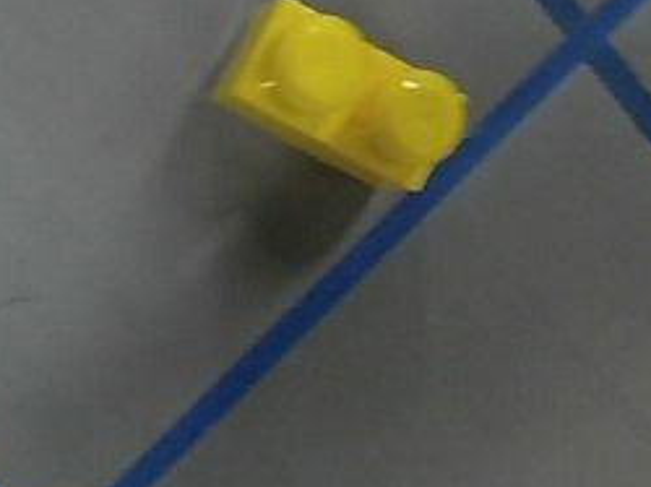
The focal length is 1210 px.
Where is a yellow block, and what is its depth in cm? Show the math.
Location: (308, 79)
Endpoints: (244, 40), (445, 154)
Span in the image = √((445 - 244)² + (154 - 40)²) = 231 px
Real span ≈ 6.4 cm
Distance = focal length × real span / span in the image = 1210 × 6.4 / 231 = 33.5 cm
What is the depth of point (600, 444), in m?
0.417
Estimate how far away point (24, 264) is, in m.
0.374
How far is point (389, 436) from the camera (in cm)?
40.3
